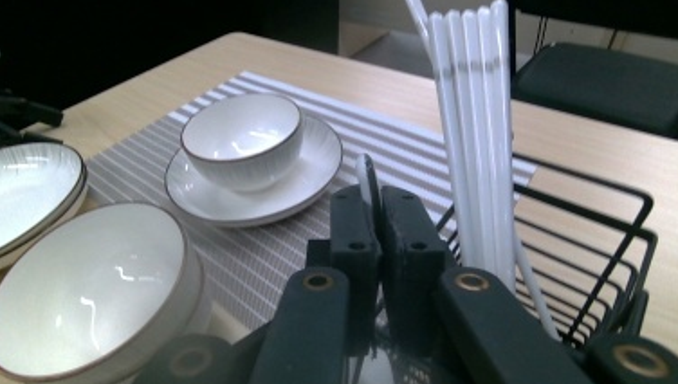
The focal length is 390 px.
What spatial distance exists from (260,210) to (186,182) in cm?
9.1

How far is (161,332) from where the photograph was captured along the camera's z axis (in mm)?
213

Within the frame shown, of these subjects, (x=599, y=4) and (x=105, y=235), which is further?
(x=599, y=4)

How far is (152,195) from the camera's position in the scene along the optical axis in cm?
42.1

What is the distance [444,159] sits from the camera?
16.73 inches

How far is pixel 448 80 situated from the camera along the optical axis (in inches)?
7.62

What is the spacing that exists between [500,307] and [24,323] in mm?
279

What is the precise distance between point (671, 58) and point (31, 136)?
5.807ft

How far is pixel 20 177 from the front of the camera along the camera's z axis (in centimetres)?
43.7

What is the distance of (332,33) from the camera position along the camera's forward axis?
157.8cm

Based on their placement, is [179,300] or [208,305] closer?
[179,300]

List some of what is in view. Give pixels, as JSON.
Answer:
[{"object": "thin white utensil", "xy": [368, 188]}]

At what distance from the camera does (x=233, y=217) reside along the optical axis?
37.1cm

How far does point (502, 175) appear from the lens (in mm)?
189

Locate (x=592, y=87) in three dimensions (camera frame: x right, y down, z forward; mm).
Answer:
(603, -249, 928)

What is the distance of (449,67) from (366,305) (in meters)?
0.150

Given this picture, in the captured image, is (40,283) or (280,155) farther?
(280,155)

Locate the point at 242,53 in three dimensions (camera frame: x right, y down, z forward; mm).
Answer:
(-169, -244, 686)
